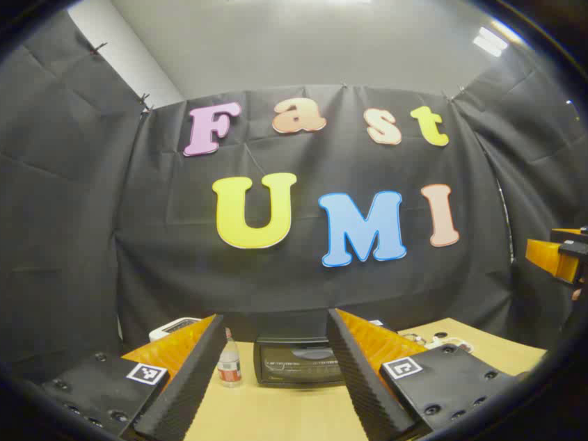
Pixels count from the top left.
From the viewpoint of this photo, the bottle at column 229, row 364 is 442 millimeters away.
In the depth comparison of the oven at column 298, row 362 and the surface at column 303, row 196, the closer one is the oven at column 298, row 362.
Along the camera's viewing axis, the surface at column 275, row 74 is 2061 millimeters out.
